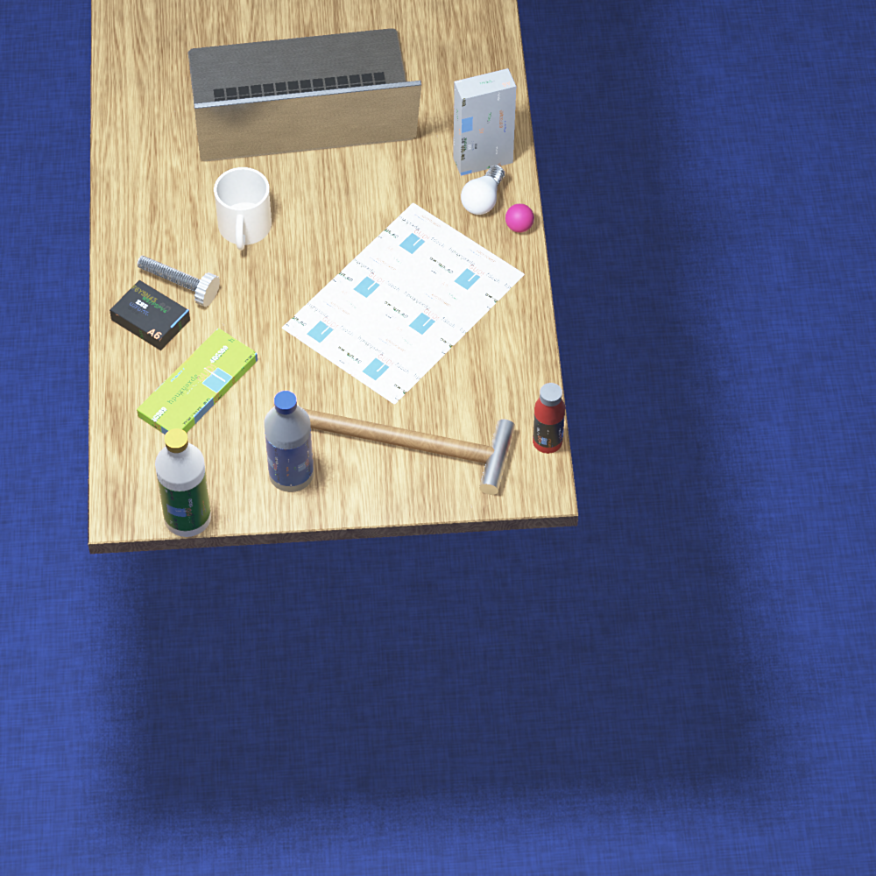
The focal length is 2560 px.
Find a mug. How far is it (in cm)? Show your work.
Pixel: (243, 206)
Opposite edges: (239, 168), (247, 243)
Size in the image = sqrt((247 - 239)^2 + (243 - 168)^2) = 75 px
Real size ≈ 11.0 cm
Distance from the camera = focal length * real size / size in the image = 2560 * 11.0 / 75 = 375.5 cm
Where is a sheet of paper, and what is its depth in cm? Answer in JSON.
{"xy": [403, 302], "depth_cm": 371.4}
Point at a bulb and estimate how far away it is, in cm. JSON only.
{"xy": [483, 191], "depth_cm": 376.5}
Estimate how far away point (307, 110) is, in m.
3.720
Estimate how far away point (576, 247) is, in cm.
480.1
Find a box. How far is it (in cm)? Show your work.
Pixel: (150, 314)
Opposite edges: (122, 297), (178, 332)
Size in the image = sqrt((178 - 122)^2 + (332 - 297)^2) = 66 px
Real size ≈ 9.7 cm
Distance from the camera = focal length * real size / size in the image = 2560 * 9.7 / 66 = 376.2 cm
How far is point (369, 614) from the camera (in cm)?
436.1
